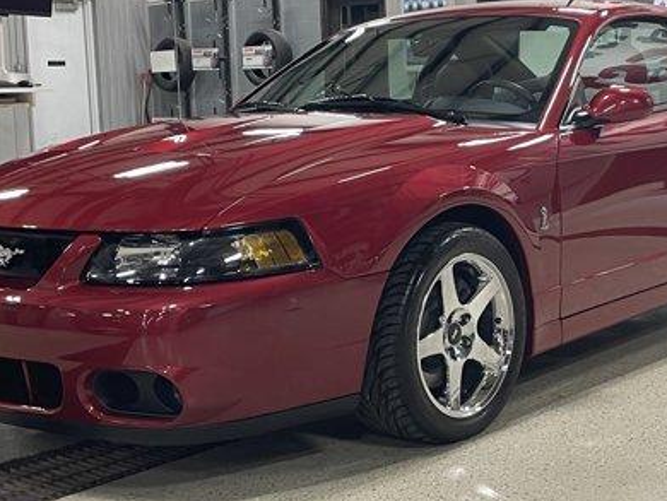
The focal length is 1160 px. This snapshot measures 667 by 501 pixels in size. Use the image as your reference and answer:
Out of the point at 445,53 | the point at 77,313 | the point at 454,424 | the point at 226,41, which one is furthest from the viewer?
the point at 226,41

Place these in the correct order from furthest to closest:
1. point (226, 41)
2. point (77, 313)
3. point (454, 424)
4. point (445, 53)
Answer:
point (226, 41)
point (445, 53)
point (454, 424)
point (77, 313)

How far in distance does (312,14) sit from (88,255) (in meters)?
11.1

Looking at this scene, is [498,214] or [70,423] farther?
[498,214]

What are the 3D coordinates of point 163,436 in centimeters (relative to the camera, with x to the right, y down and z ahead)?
(-36, 40, 250)

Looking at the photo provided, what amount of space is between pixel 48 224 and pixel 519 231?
1.20m

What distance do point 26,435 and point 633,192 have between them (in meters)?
1.87

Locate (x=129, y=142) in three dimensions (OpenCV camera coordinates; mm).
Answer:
(-538, -284, 3083)

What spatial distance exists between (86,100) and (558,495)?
1303 centimetres

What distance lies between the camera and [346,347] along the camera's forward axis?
2.65m

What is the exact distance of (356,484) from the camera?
270 cm

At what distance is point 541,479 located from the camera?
2688 mm

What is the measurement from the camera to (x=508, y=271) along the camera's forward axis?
9.83ft

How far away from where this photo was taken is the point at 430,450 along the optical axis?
114 inches

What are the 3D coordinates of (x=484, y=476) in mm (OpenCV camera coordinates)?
(355, 530, 2717)

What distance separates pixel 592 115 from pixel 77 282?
1519mm

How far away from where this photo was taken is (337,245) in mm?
2613

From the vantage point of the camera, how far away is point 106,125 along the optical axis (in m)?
15.0

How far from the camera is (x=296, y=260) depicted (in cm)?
256

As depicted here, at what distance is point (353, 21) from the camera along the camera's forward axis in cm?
1315

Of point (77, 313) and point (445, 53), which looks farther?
point (445, 53)

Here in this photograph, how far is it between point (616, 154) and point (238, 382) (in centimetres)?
145

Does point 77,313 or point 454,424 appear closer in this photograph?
point 77,313
